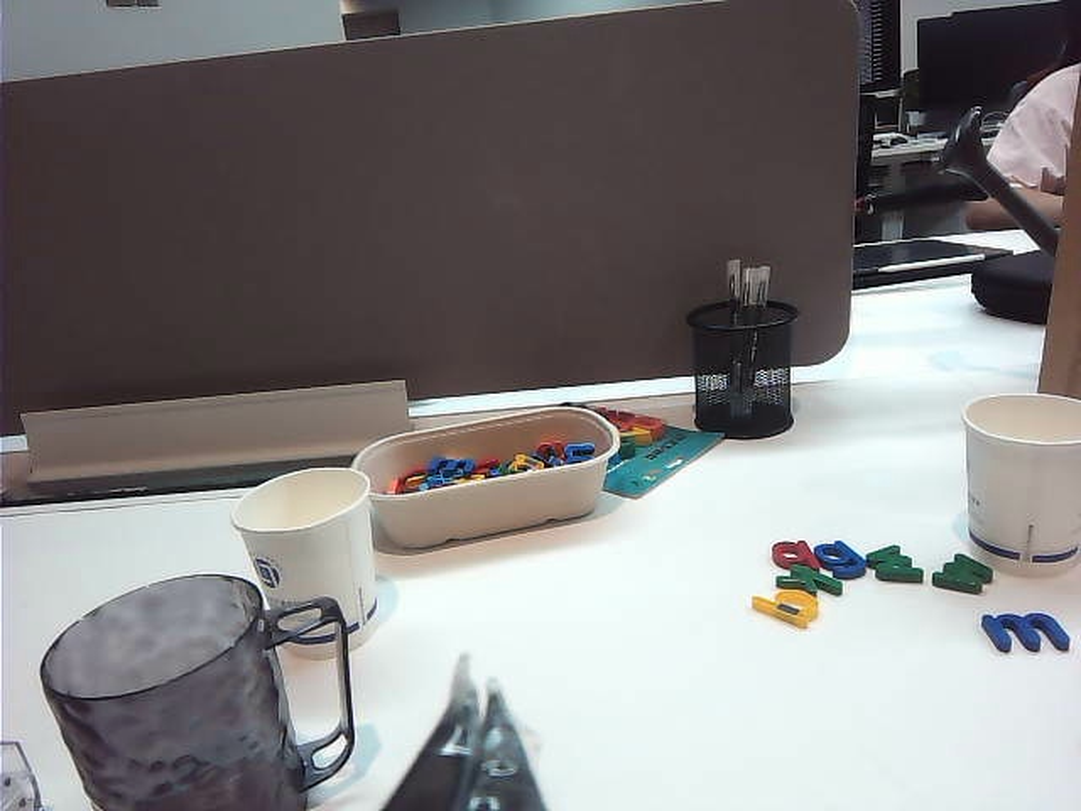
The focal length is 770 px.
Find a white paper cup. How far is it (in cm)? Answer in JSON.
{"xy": [1022, 514], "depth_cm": 41.6}
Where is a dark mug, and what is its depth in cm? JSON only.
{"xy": [162, 685], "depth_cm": 25.7}
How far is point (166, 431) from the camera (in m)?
0.721
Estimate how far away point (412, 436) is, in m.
0.589
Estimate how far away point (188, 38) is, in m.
2.733
